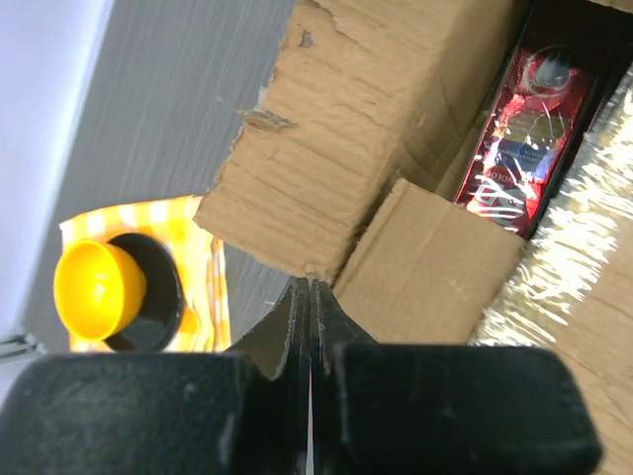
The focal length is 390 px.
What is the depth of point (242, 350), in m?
0.078
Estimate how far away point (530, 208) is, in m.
0.270
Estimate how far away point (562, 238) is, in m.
0.155
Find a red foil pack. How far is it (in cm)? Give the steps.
Position in the image: (572, 37)
Edge pixels: (498, 93), (578, 127)
Span in pixels = √((578 - 498)² + (127 - 93)²) = 87 px
Actual span ≈ 5.8 cm
Depth = focal length · actual span / span in pixels = 390 · 5.8 / 87 = 26.0 cm
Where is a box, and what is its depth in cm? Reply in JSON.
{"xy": [352, 150], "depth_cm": 18.1}
